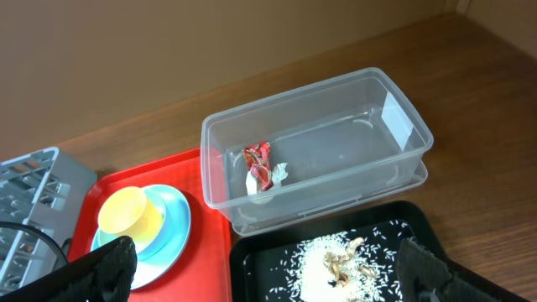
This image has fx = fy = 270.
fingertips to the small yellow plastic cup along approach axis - 250 millimetres
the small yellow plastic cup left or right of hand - left
